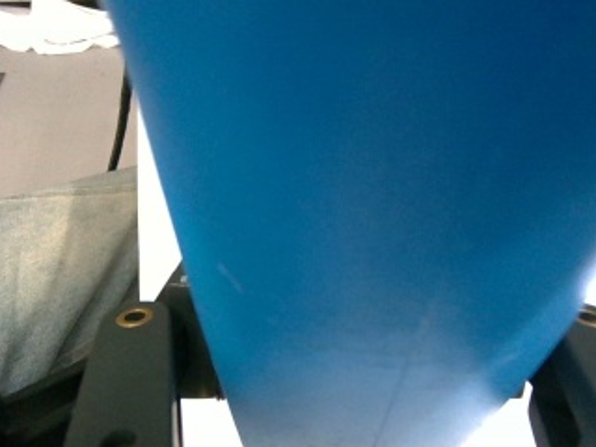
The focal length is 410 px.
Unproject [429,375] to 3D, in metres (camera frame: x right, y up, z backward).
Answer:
(0.021, -0.024, -0.064)

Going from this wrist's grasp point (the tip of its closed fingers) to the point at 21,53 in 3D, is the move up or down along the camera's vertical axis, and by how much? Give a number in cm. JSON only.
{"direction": "up", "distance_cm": 63.6}

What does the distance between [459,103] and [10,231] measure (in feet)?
1.521

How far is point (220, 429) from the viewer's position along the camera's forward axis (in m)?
0.201

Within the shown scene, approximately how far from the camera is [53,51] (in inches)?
58.34

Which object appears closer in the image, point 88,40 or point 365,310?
point 365,310

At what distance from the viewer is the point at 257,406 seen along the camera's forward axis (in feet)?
0.248

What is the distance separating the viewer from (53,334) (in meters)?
0.377

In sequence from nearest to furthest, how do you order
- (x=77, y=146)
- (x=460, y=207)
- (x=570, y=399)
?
(x=460, y=207) → (x=570, y=399) → (x=77, y=146)

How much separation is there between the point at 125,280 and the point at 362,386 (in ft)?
1.362

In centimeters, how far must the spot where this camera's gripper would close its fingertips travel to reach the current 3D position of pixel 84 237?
37.8

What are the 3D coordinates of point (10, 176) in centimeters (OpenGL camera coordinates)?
(-80.3, 13.3, -112.0)

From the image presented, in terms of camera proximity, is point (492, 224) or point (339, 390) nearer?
point (492, 224)

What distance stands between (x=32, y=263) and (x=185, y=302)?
37.8cm

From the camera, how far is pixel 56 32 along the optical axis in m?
1.454

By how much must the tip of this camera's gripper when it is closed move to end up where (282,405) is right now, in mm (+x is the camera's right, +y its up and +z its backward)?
(-12, -26, 40)

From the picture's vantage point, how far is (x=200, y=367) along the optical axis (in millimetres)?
81

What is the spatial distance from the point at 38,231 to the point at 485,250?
17.75 inches

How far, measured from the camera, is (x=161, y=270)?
0.848 ft

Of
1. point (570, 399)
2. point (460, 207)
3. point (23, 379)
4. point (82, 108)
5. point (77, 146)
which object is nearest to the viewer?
point (460, 207)

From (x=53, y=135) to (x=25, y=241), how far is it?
100.8cm

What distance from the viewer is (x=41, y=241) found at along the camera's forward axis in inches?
15.60

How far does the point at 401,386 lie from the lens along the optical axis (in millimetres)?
65

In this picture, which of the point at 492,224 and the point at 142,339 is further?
the point at 142,339

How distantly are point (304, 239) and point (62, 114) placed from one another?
149.3 cm

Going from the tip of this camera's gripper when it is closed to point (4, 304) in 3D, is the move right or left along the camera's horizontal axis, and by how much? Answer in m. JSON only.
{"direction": "left", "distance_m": 0.271}

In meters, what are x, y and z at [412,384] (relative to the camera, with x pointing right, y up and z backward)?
(0.018, -0.026, -0.065)
